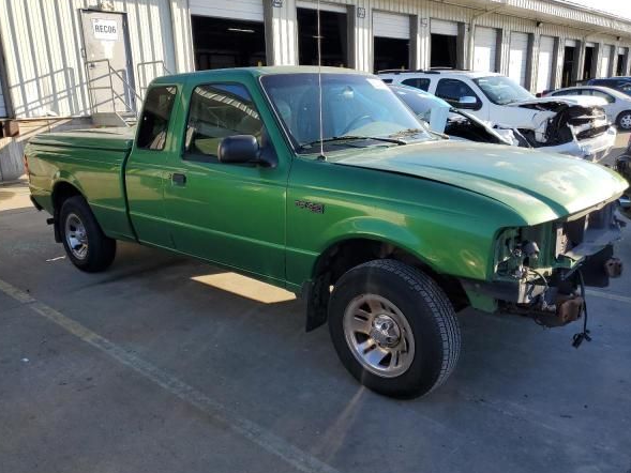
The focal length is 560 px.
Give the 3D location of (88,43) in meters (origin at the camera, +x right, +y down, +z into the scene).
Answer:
(-4.80, -4.08, 11.65)

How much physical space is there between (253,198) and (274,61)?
12.2 m

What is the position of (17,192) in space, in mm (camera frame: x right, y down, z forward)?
(-5580, -833, 10353)

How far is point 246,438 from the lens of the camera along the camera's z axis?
294cm

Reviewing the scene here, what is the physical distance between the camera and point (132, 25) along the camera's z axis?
12.3 meters

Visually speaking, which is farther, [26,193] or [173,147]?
[26,193]

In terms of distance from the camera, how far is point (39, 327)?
436 centimetres

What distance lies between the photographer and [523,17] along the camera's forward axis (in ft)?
81.3

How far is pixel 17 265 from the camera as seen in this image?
5.93 m

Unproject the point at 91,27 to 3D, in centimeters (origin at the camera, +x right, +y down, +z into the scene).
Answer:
(-472, -441, 1161)

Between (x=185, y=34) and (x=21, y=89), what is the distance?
13.3 feet

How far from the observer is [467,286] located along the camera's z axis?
2.90 metres

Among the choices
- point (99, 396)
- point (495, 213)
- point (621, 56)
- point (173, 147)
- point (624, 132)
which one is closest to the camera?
point (495, 213)

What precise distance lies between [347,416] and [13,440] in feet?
5.86

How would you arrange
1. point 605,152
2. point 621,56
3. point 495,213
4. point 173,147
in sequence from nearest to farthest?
point 495,213
point 173,147
point 605,152
point 621,56

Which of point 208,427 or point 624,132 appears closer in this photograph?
point 208,427

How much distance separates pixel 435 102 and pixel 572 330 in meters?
4.75

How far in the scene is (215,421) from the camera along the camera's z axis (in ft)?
10.2

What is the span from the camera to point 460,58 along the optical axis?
21769 millimetres

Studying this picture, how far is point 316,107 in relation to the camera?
12.7 ft

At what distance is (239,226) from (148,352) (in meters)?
1.10

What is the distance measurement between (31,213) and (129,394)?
6305 millimetres
